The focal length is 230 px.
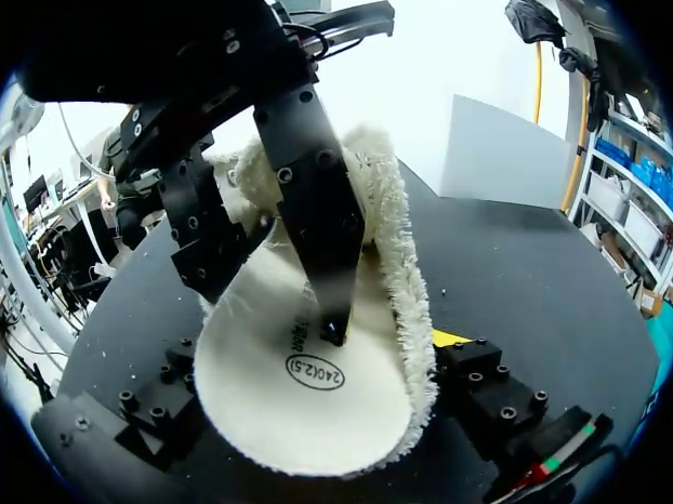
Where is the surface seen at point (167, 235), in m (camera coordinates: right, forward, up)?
(-0.195, 0.210, 0.019)

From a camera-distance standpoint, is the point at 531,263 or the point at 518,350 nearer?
the point at 518,350

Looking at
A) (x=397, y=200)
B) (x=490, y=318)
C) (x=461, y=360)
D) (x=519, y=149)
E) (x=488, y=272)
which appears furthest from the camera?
(x=519, y=149)

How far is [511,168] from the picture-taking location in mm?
248

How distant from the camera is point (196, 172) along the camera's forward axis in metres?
0.069

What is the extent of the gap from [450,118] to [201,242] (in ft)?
0.924

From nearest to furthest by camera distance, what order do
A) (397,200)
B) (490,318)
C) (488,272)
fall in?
1. (397,200)
2. (490,318)
3. (488,272)

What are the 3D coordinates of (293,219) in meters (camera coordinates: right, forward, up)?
(-0.012, 0.065, 0.010)

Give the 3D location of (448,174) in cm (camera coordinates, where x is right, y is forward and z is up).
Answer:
(14.7, 26.1, 10.1)

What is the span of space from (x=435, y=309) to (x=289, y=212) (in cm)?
11.8

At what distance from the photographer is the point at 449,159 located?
0.248 metres

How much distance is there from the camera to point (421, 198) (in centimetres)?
27.3

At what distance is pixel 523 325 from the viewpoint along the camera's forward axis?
11.6cm

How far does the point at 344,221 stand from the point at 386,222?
1.16 inches

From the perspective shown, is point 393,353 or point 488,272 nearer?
point 393,353

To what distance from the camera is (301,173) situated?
0.061 metres

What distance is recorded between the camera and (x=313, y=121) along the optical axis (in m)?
0.057

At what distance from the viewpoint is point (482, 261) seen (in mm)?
174

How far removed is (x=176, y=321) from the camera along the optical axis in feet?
0.401

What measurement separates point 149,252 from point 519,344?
1.103ft

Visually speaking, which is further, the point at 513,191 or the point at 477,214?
the point at 513,191

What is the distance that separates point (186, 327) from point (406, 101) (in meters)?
0.451

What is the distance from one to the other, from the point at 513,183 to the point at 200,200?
1.268 ft
